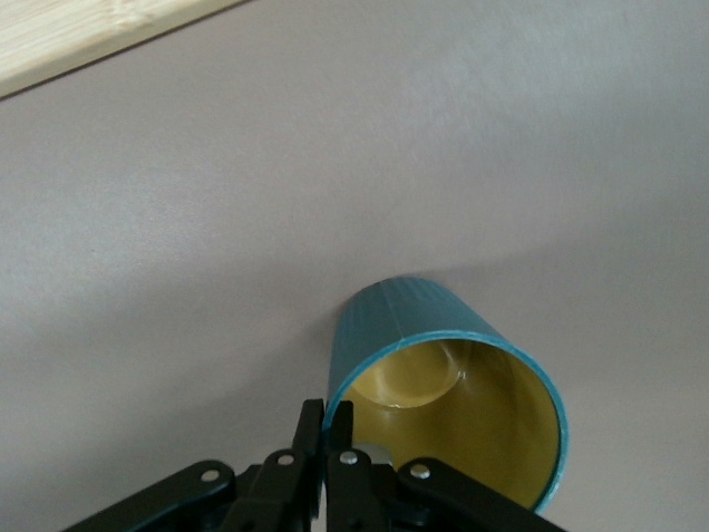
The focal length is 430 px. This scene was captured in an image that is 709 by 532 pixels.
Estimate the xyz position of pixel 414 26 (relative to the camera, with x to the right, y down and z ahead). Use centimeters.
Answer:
(2.8, -11.3, 20.2)

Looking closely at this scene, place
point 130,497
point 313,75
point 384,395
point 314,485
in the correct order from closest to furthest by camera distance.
1. point 130,497
2. point 314,485
3. point 313,75
4. point 384,395

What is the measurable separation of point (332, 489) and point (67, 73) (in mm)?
222

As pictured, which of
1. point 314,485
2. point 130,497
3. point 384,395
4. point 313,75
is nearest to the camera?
point 130,497

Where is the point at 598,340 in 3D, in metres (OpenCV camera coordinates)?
(0.130, 0.040, 0.229)

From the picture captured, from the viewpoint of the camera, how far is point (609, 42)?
203mm

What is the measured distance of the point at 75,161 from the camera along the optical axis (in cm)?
21.2

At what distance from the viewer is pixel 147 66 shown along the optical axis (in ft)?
0.669

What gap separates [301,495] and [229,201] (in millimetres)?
149

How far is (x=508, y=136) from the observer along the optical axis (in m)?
0.210

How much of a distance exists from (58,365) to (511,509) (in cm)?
23.7

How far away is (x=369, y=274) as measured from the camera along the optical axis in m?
0.223

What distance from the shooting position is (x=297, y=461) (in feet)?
0.381

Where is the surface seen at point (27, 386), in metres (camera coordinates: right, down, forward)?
(-0.178, 0.065, 0.233)

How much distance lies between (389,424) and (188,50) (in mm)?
207

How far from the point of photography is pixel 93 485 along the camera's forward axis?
244 mm

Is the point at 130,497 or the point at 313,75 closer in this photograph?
the point at 130,497

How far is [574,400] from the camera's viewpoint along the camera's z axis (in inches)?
9.24

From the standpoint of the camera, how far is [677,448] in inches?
9.42

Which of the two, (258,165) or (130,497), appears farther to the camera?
(258,165)

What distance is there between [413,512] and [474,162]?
0.530 feet

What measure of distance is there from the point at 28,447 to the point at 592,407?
1.031 ft
